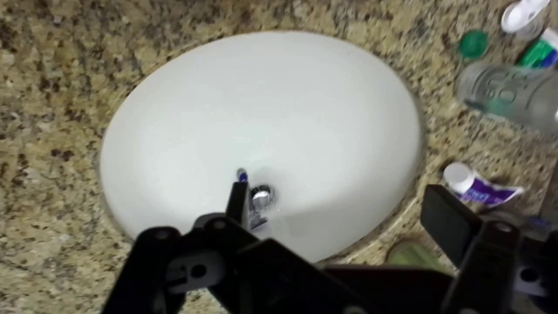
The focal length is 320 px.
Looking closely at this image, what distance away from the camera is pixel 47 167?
0.340 metres

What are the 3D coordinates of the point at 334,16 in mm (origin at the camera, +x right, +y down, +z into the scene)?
(60, -153, 342)

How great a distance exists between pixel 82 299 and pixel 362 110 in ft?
1.466

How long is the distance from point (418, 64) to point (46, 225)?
0.475 m

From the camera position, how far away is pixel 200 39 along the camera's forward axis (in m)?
0.321

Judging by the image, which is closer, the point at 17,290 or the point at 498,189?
the point at 17,290

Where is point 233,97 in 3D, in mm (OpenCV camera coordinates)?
(-54, -73, 382)

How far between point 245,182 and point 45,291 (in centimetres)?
40.3

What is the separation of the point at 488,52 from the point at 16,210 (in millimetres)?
590

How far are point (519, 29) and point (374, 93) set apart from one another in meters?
0.197

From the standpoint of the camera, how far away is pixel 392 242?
0.565 metres

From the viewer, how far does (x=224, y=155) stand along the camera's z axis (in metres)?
0.428

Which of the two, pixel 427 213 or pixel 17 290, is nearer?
pixel 427 213

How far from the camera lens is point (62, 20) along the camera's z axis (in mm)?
291

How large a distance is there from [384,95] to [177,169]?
284mm

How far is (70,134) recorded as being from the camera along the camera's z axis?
1.087 feet

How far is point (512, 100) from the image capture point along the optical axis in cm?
36.5

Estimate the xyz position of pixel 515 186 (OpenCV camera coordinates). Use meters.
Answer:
(0.393, 0.045, 0.530)

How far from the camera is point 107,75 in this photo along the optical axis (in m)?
0.316

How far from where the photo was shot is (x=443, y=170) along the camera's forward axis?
49.0 cm

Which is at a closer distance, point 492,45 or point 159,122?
point 159,122

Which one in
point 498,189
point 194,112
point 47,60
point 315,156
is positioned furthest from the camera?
point 498,189

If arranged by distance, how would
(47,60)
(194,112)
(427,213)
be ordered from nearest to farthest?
(427,213) → (47,60) → (194,112)
